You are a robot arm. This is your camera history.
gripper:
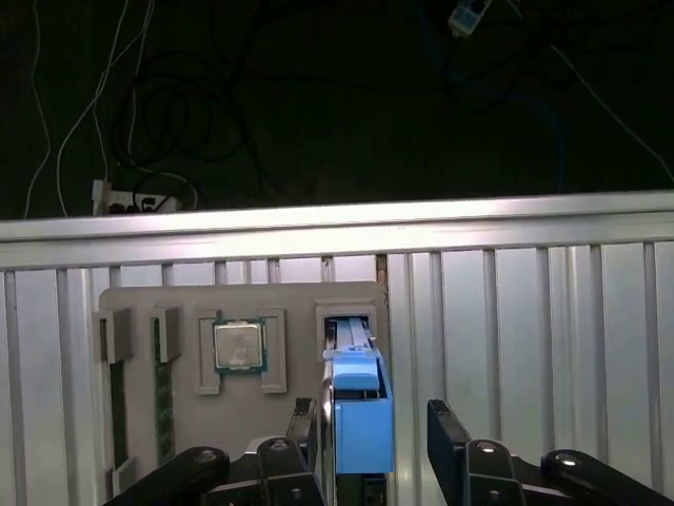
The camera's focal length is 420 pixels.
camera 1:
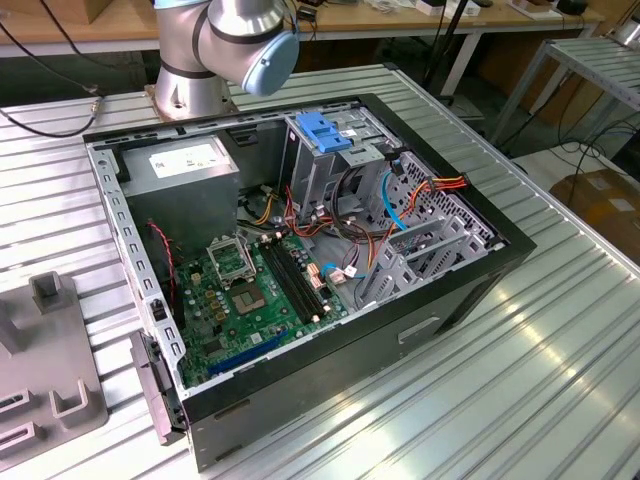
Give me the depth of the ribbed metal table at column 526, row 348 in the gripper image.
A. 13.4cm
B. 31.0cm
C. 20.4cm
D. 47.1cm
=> B.
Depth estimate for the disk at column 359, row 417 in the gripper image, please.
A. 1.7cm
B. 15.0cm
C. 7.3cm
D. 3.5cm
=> B.
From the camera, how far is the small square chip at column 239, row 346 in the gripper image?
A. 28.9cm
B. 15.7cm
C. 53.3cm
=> A.
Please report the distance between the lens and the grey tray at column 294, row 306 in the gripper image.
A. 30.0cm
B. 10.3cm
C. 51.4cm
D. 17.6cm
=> A.
